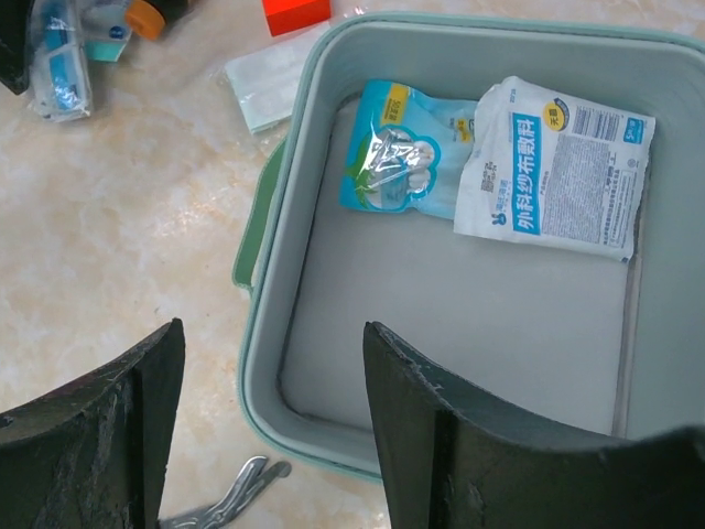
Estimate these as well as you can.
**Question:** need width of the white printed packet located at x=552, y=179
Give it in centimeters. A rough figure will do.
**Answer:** Roughly 11 centimeters.

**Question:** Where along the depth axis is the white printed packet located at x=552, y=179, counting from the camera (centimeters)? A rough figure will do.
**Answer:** It's about 29 centimeters away.

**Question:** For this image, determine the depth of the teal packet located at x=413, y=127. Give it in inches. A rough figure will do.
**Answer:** Depth: 12 inches.

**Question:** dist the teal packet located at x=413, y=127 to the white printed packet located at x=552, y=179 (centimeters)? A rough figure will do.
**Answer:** It's about 9 centimeters.

